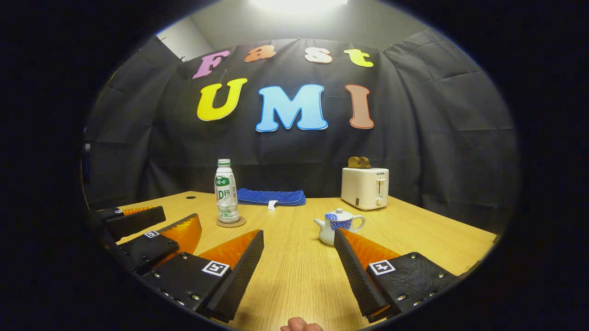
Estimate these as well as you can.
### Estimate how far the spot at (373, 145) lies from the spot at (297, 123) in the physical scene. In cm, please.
Estimated: 41.5 cm.

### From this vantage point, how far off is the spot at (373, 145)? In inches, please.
Around 27.0 in.

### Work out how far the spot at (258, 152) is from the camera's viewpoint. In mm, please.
Roughly 696 mm.

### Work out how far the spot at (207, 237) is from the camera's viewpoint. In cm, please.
Roughly 25.9 cm.

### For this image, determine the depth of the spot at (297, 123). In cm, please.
67.6 cm, roughly.

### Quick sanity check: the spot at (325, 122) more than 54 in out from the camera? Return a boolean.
False

